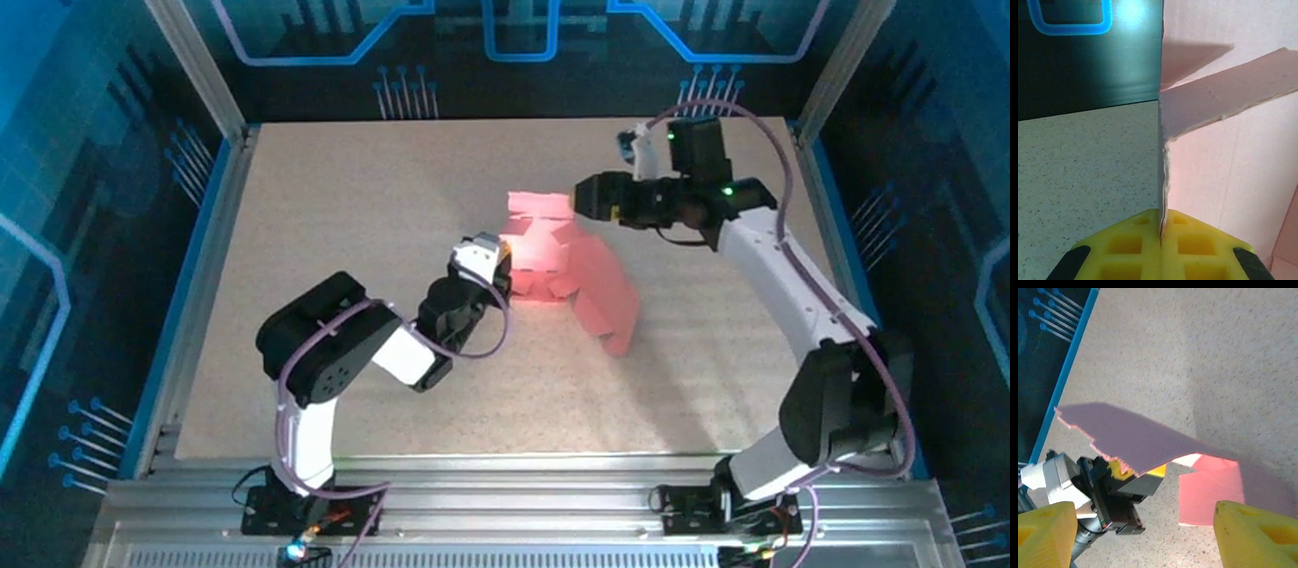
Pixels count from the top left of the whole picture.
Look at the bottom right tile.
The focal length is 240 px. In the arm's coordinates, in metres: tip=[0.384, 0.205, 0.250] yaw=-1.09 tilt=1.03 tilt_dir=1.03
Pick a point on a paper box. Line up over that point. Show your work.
Paper box: at (1128, 435)
Spot straight below the gripper: (1287, 512)
Error right in the picture ≈ -0.037 m
Error up in the picture ≈ 0.046 m
Picture right, in the arm's axes = (cos(yaw), sin(yaw)) = (cos(-1.09), sin(-1.09)) = (0.462, -0.887)
Picture up, in the arm's axes = (-sin(yaw), cos(yaw)) = (0.887, 0.462)
Move = error right × picture right + error up × picture up = -0.037 × (0.462, -0.887) + 0.046 × (0.887, 0.462) = (0.024, 0.054) m
Target = tip + move = (0.384, 0.205) + (0.024, 0.054) = (0.408, 0.259) m
Length of the move = √(0.024² + 0.054²) = 0.059 m
Lined up before moving (within 0.02 m)? 0.059 ≥ 0.02, so no
